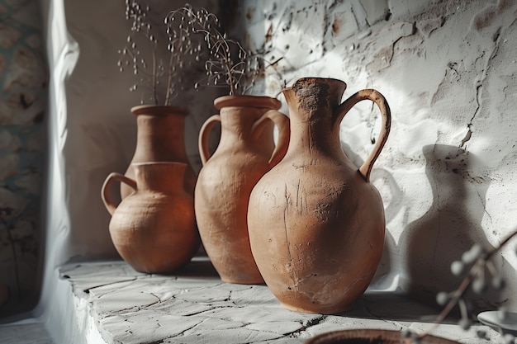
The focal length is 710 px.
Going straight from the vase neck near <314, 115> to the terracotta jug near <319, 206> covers 0.4 feet.
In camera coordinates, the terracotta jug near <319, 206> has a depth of 3.1 feet.
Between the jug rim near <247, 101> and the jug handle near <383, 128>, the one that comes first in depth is the jug handle.
